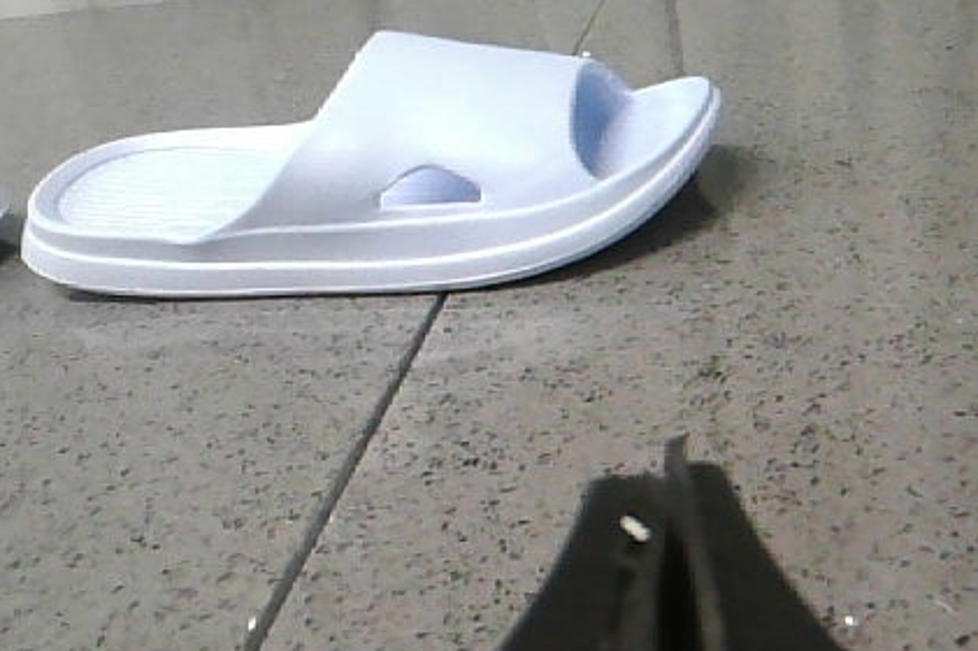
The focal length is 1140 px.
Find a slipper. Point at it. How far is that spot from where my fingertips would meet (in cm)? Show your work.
Where the fingertips would meet: at (668, 561), depth ≈ 11.7 cm
Slipper: at (456, 163), depth ≈ 34.7 cm
Forward = object depth − fingertip depth = 34.7 − 11.7 = 23.0 cm
Right of the fingertips ≈ -5.8 cm
Down from the fingertips ≈ -5.7 cm
Total distance = √(forward² + right² + down²) = √(23.0² + (-5.8)² + (-5.7)²) = 24.4 cm
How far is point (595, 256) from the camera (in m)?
0.360
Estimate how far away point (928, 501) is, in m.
0.239
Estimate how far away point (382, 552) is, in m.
0.248
